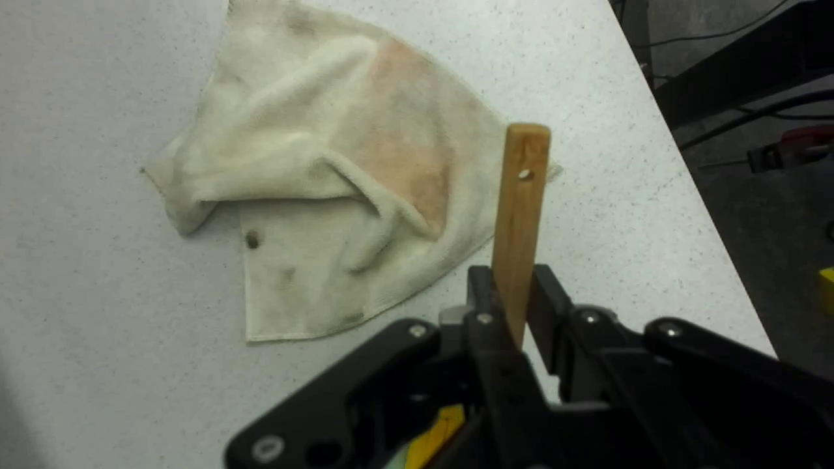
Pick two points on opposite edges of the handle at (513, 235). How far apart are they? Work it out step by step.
True size ≈ 1.4 cm
Opposite edges: (495, 233), (537, 238)
Size in pixels = √((537 - 495)² + (238 - 233)²) = 42 px
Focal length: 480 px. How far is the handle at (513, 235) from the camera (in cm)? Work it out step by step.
Depth = focal length · true size / size in pixels = 480 · 1.4 / 42 = 16.0 cm
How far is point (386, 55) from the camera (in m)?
0.359
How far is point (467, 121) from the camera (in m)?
0.352
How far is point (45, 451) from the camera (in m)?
0.423
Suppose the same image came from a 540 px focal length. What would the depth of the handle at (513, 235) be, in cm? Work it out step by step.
Depth = focal length · true size / size in pixels = 540 · 1.4 / 42 = 18.0 cm
